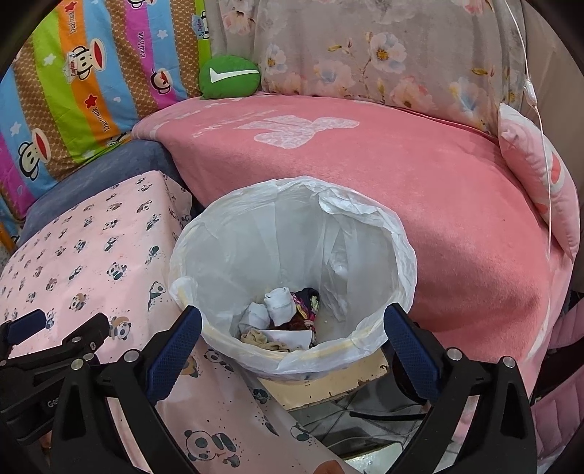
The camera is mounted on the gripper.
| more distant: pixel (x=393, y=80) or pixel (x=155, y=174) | pixel (x=393, y=80) |
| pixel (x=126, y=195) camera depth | 37.5 cm |
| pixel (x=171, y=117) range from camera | 74.2 cm |
